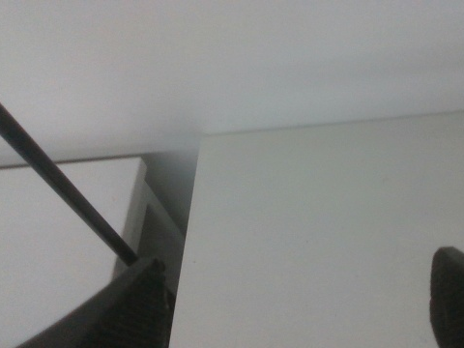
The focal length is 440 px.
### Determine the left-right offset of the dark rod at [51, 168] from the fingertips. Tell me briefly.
For the dark rod at [51, 168]: 22.5cm left.

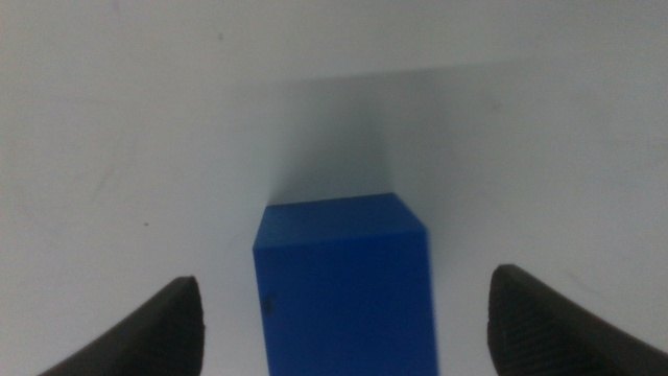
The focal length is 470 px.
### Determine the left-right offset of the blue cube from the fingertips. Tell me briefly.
For the blue cube: 0.2cm left.

